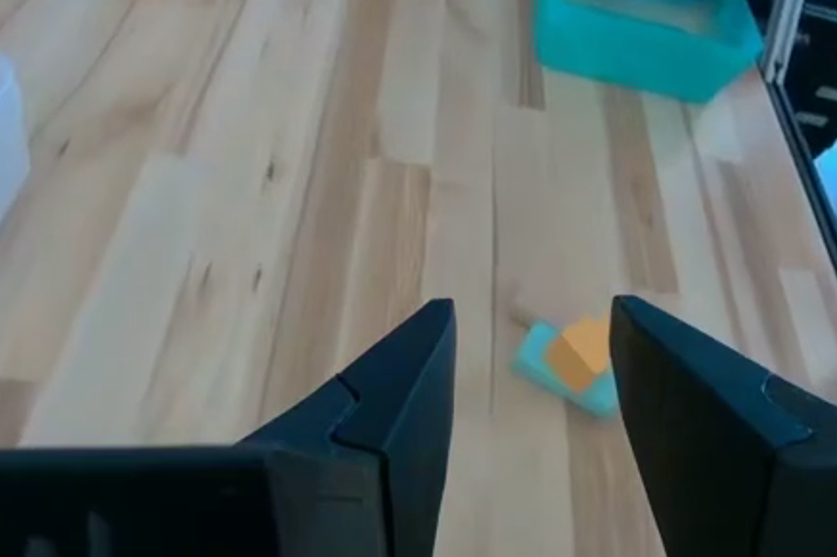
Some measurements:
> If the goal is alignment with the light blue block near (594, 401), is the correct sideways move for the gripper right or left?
Right
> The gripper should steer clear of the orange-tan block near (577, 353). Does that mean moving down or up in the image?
Up
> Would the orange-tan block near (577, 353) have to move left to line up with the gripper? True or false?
True
